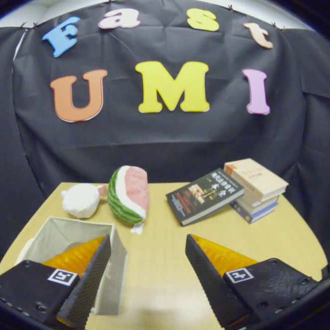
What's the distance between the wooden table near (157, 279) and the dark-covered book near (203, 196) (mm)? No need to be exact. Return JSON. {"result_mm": 359}
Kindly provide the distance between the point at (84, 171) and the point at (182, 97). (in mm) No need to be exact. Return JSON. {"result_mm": 690}
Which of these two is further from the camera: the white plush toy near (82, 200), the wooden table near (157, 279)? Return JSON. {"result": "white plush toy"}
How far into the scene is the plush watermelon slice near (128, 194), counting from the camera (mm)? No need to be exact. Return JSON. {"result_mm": 504}
